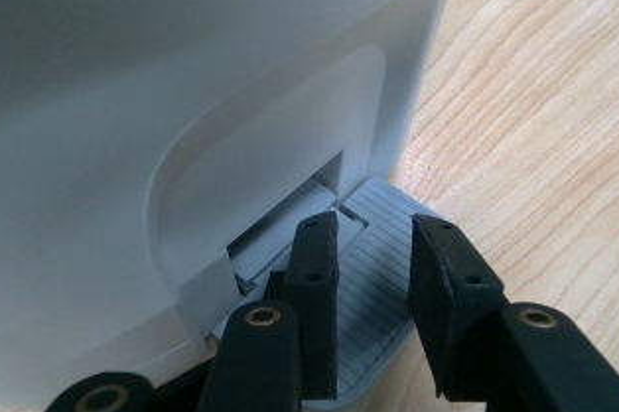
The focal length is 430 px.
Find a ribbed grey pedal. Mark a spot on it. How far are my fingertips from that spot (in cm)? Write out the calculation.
Where the fingertips would meet: pixel (369, 257), depth ~ 11.4 cm
Ribbed grey pedal: pixel (375, 320), depth ~ 9.6 cm
Forward = object depth - fingertip depth = 9.6 - 11.4 = -1.8 cm
Right of the fingertips ~ 0.0 cm
Down from the fingertips ~ 1.3 cm
Straight-line distance = sqrt(forward**2 + right**2 + down**2) = sqrt((-1.8)**2 + 0.0**2 + 1.3**2) = 2.2 cm
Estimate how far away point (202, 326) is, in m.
0.09
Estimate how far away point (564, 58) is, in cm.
19.9
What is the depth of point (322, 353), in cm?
7.5
